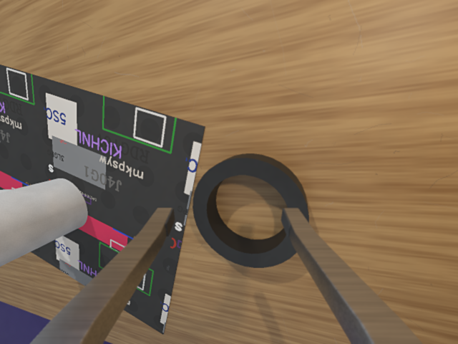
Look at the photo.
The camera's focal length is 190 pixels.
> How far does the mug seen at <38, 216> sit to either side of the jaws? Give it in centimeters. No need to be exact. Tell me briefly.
22 cm left.
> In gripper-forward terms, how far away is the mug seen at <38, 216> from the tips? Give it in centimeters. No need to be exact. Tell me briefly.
Approximately 9 cm.
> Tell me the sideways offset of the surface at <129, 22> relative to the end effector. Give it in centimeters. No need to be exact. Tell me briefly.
Maybe 10 cm left.
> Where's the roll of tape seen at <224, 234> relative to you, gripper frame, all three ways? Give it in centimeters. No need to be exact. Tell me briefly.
It's 0 cm left, 7 cm down and 6 cm forward.
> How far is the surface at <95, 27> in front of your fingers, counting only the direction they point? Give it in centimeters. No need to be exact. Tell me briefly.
15 cm from the fingertips.
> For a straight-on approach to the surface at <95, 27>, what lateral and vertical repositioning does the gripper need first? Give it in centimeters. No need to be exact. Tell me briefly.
Adjust 14 cm left and 13 cm up.
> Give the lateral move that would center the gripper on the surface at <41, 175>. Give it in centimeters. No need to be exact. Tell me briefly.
Estimate: 28 cm left.
